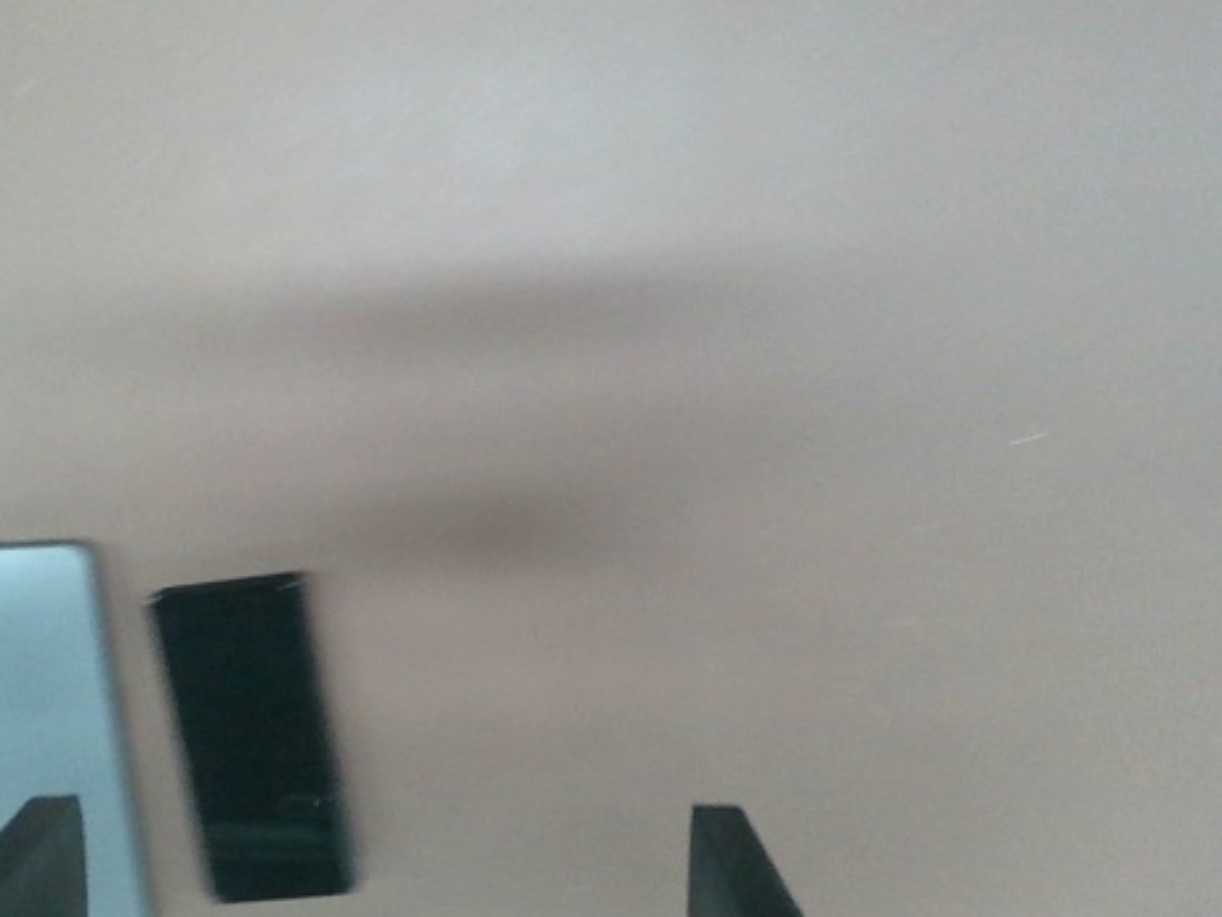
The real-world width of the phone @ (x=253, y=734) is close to 0.069 m.
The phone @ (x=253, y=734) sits 0.471 m from the camera.
